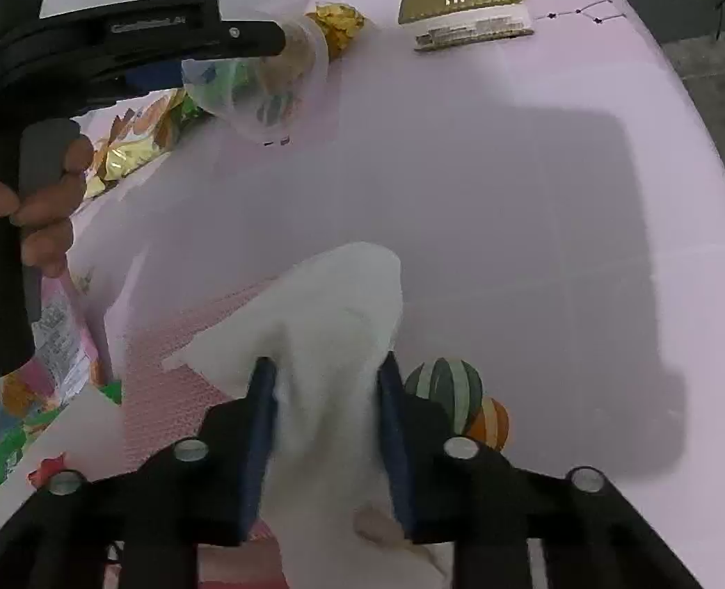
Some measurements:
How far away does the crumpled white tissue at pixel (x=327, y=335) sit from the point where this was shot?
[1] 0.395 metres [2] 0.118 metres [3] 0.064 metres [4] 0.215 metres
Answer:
2
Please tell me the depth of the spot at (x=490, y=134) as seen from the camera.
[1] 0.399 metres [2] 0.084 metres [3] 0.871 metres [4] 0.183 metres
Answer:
4
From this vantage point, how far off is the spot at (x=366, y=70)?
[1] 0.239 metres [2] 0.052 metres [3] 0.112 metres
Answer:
1
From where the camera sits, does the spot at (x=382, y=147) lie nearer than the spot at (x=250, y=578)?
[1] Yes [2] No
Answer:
2
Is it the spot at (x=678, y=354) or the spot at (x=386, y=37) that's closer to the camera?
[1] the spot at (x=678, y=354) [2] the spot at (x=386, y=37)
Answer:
1
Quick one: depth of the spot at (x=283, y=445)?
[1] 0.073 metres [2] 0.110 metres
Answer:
2
